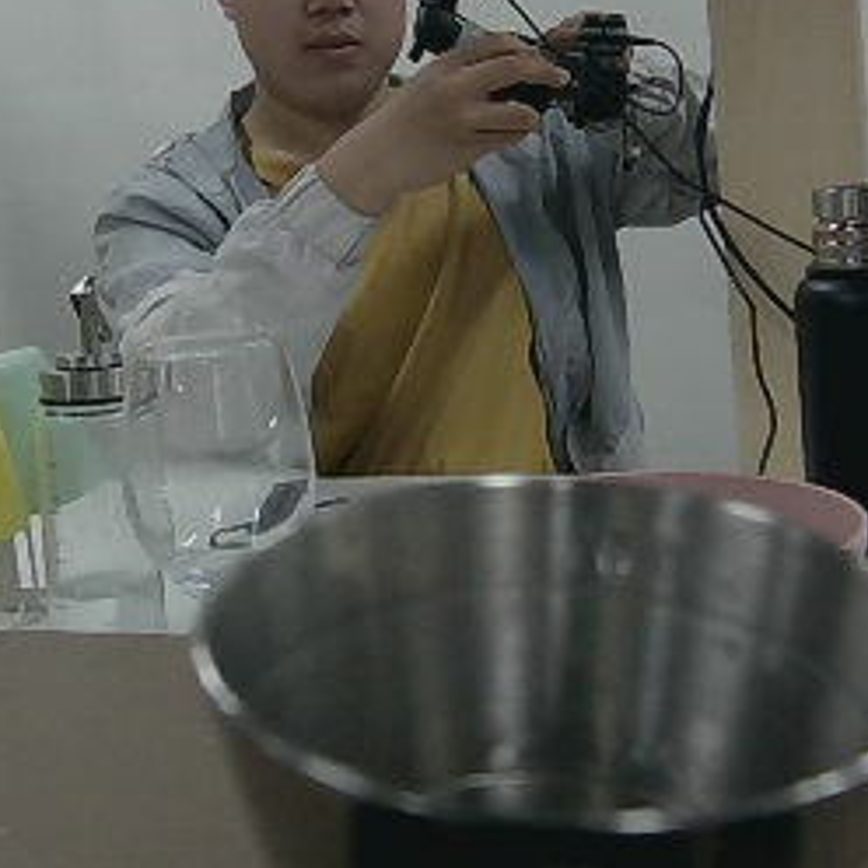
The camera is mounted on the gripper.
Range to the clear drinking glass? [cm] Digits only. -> 63.1
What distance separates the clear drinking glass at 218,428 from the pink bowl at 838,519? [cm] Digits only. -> 26.5
